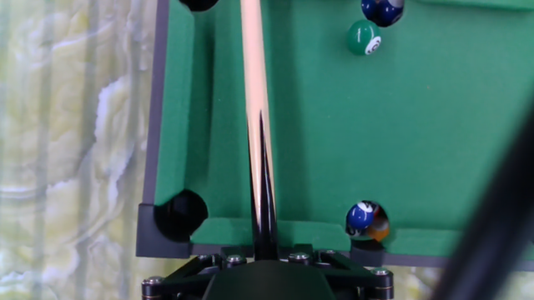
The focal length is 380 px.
What's the depth to the pool ball at (360, 216)?
302 millimetres.
So how far is the green ball at (364, 40) from the pool ball at (360, 216)?
135 millimetres.
To grasp the green ball at (364, 40), what opening width is needed?
24 millimetres.
How broad is the pool ball at (360, 216)?
20 millimetres.
